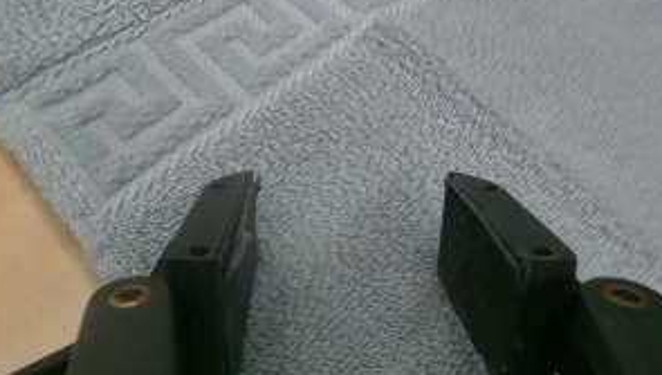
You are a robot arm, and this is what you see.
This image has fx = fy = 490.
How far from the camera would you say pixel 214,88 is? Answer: 0.14 metres
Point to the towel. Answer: 456,81
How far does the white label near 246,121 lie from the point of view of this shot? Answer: I don't see the white label anywhere in the frame.
